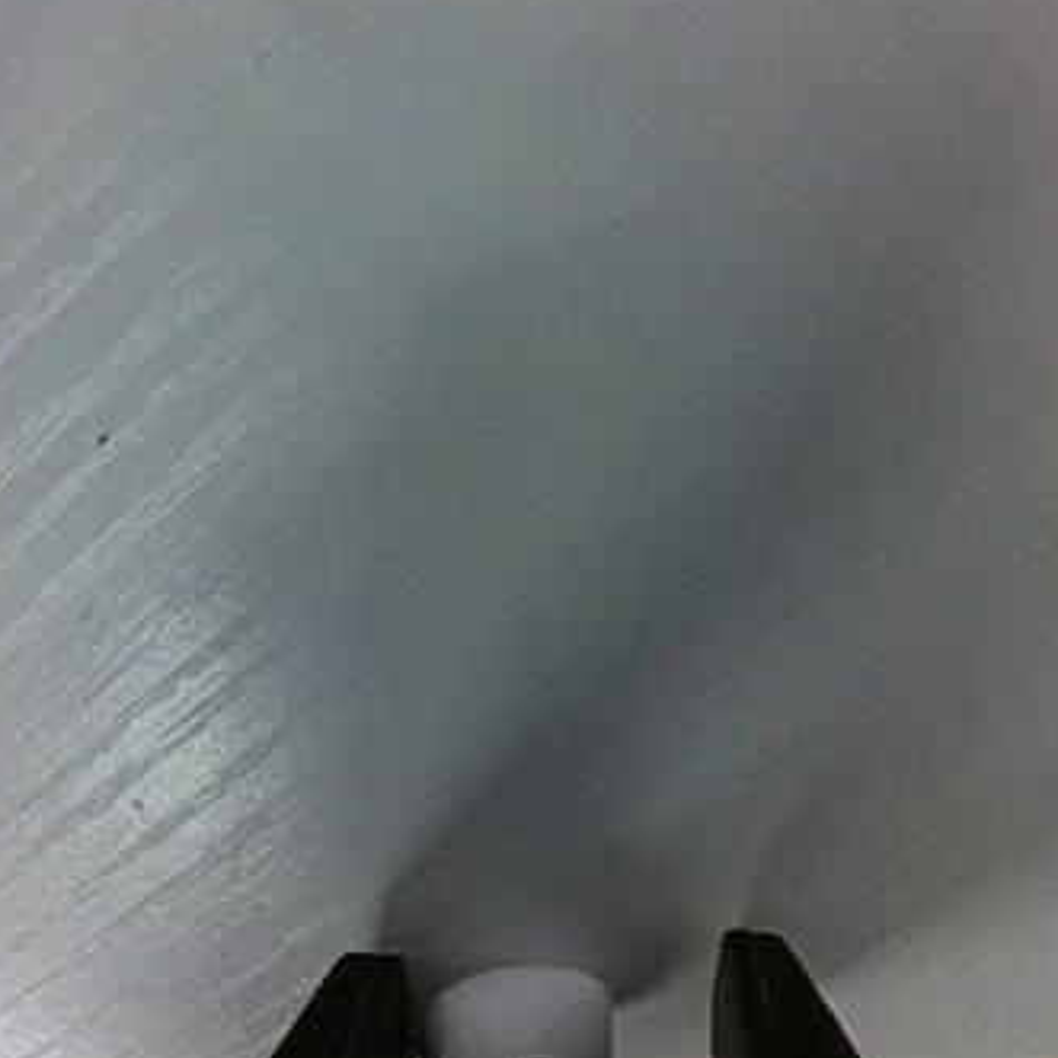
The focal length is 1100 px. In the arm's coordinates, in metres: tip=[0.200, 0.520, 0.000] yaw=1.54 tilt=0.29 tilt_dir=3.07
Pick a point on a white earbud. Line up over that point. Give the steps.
White earbud: pixel (519, 1040)
Where the gripper would land: (548, 1004)
Gap right in the picture ~ -0.003 m
Gap up in the picture ~ 0.000 m
Picture right, in the arm's axes = (cos(yaw), sin(yaw)) = (cos(1.54), sin(1.54)) = (0.031, 1.000)
Picture up, in the arm's axes = (-sin(yaw), cos(yaw)) = (-1.000, 0.031)
Move = gap right * picture right + gap up * picture up = -0.003 * (0.031, 1.000) + 0.000 * (-1.000, 0.031) = (0.000, -0.003) m
Goal = tip + move = (0.200, 0.520) + (0.000, -0.003) = (0.200, 0.517) m
Distance to move = sqrt(0.000**2 + (-0.003)**2) = 0.003 m
Lined up to begin with (within 0.02 m)? 0.003 < 0.02, so yes
